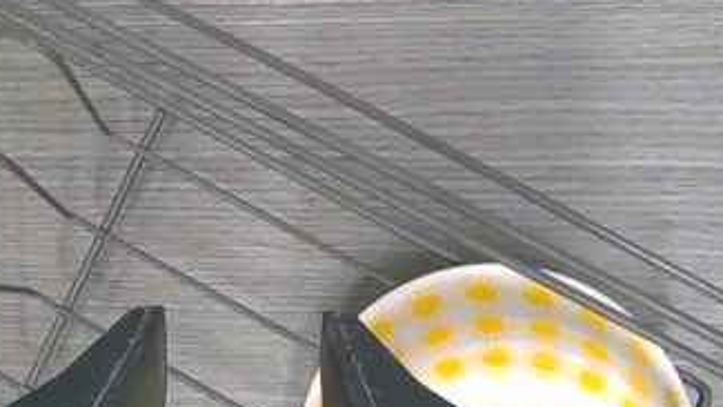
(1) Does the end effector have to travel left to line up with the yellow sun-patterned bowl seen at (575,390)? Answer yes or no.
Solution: no
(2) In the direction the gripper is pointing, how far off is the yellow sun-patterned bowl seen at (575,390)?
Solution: 46 mm
